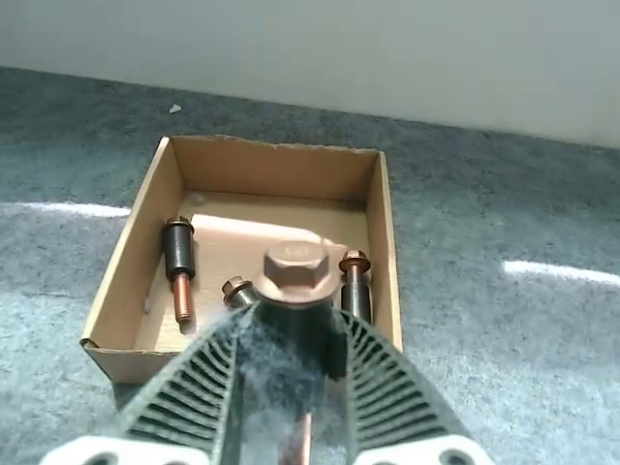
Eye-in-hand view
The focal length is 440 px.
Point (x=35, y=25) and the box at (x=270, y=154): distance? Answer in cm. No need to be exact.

Around 27 cm.

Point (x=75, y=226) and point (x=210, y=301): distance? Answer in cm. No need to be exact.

Around 12 cm.

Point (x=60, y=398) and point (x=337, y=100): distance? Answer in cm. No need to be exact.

Around 32 cm.

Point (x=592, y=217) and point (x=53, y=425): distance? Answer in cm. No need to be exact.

Around 39 cm.

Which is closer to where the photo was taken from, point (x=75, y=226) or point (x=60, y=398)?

Pretty sure it's point (x=60, y=398).

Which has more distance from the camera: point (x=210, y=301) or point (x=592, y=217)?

Point (x=592, y=217) lies farther out.

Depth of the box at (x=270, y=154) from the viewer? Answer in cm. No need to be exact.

The depth is 31 cm.

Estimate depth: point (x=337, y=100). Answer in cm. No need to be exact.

I'd say 41 cm.

